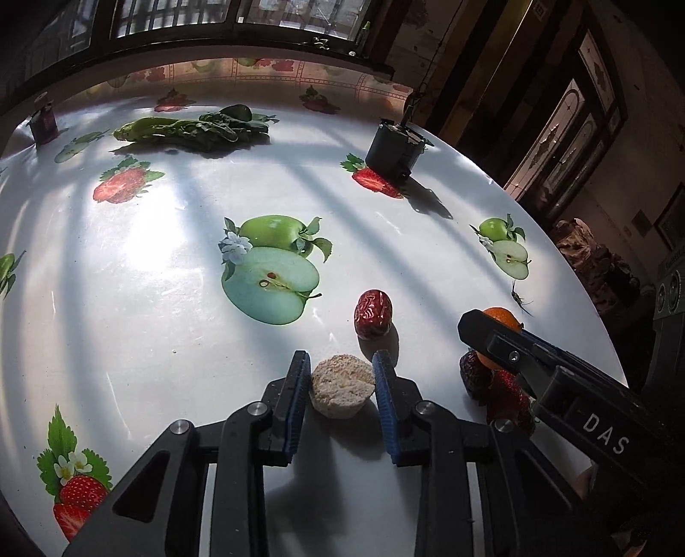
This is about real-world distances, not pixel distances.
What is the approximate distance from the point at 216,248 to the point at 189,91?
0.399 metres

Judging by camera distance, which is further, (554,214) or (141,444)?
(554,214)

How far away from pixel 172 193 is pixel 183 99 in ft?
0.990

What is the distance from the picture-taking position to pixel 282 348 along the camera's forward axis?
5.09 inches

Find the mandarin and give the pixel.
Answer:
(503, 319)

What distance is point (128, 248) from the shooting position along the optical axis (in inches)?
5.08

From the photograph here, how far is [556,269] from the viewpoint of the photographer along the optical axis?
0.236 meters

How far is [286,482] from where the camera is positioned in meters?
0.091

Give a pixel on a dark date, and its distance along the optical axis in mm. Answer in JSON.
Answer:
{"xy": [474, 375], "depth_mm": 142}

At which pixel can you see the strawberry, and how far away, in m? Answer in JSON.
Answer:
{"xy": [509, 396], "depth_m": 0.150}

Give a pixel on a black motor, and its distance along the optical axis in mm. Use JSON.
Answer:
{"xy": [394, 152], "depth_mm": 260}

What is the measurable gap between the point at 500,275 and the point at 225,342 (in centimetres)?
25.6

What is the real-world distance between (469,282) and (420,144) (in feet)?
0.546

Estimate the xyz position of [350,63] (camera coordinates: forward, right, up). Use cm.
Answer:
(82.7, 4.0, 97.0)

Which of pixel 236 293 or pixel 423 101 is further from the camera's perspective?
pixel 423 101

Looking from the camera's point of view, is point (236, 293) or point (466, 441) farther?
point (236, 293)

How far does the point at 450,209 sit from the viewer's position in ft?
0.942

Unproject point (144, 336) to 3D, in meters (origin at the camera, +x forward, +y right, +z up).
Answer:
(0.106, -0.101, -0.024)

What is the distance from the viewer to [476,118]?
0.893 metres

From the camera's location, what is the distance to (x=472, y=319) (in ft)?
0.399

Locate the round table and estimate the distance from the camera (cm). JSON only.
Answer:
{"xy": [171, 300], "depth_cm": 12.3}

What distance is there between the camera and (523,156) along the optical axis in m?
1.744

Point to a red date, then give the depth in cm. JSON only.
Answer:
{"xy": [372, 313], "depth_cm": 13.9}
